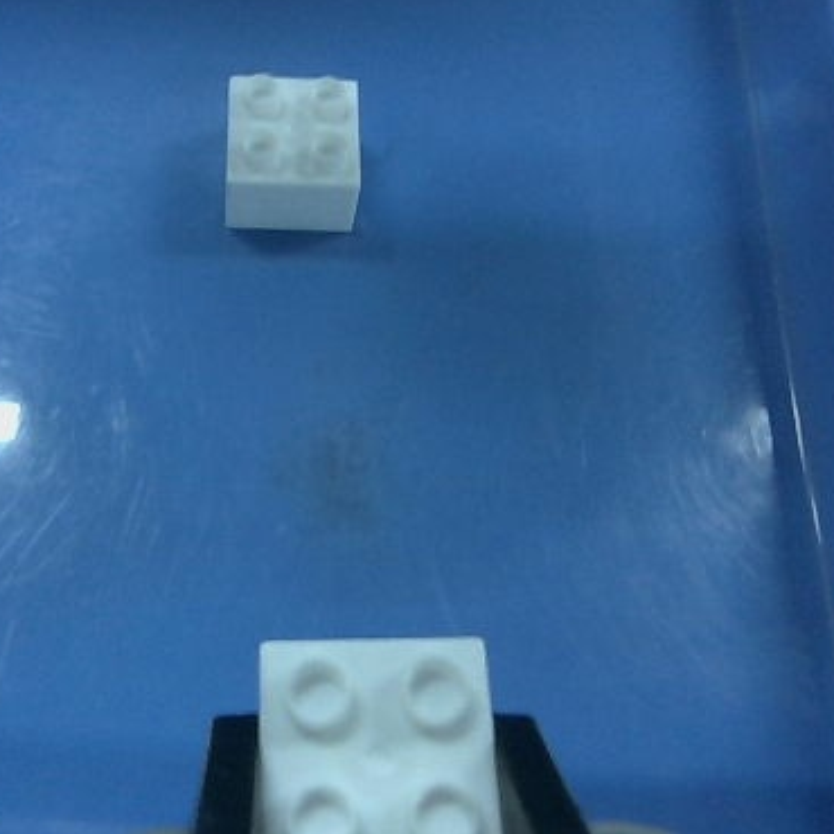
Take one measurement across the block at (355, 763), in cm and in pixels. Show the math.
Real size ≈ 3.2 cm
Opposite edges: (260, 765), (495, 761)
Size in pixels = √((495 - 260)² + (765 - 761)²) = 235 px
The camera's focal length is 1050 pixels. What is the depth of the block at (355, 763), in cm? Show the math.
Distance from the camera = focal length · real size / size in pixels = 1050 · 3.2 / 235 = 14.3 cm
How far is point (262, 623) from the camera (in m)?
0.222
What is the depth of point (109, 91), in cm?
27.9
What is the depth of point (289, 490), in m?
0.235
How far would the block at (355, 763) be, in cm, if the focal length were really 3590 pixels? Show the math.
Distance from the camera = focal length · real size / size in pixels = 3590 · 3.2 / 235 = 48.9 cm
